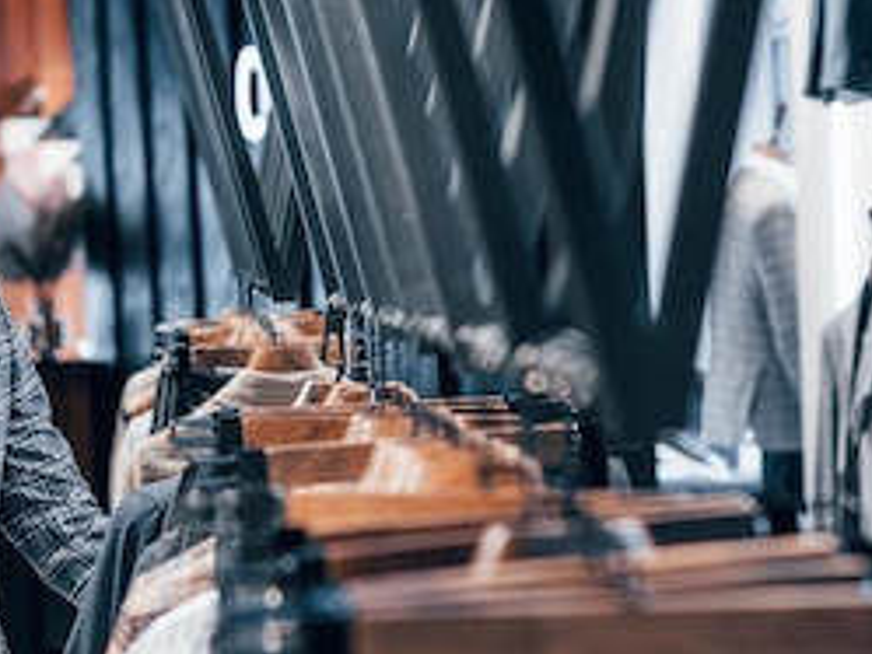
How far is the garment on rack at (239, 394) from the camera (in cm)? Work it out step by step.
Endpoints: (114, 482), (330, 370)
Real size ≈ 30.5 cm
Size in the image = √((330 - 114)² + (482 - 370)²) = 243 px
Focal length ≈ 2770 px
Distance = focal length × real size / size in the image = 2770 × 30.5 / 243 = 347.7 cm
